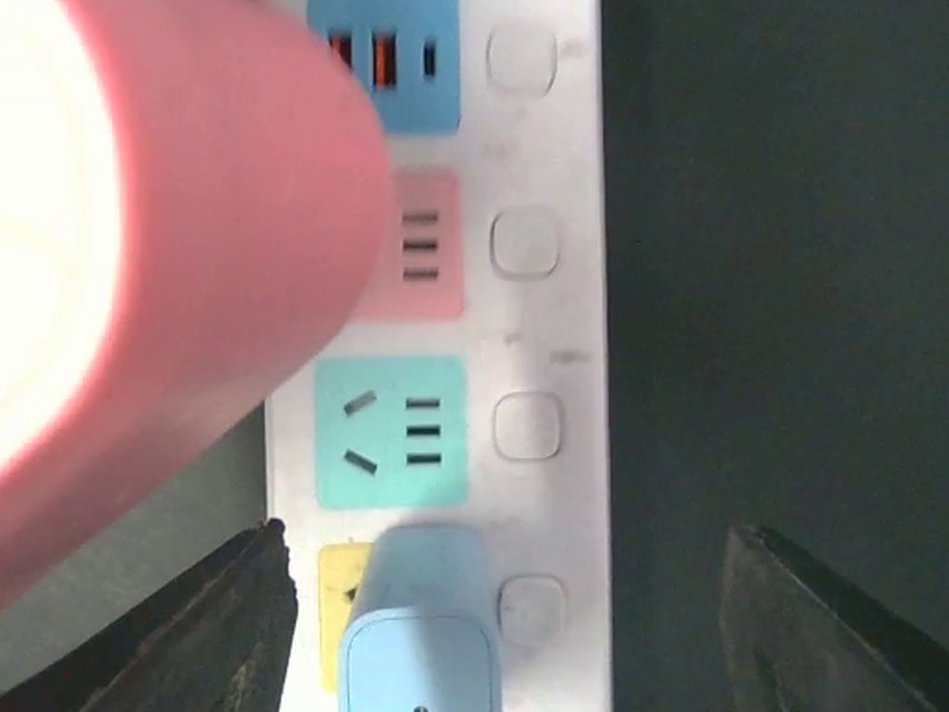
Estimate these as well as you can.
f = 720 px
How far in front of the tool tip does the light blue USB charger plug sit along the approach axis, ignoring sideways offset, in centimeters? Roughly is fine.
1 centimetre

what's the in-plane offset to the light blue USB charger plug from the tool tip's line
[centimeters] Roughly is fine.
Left 1 centimetre and down 3 centimetres

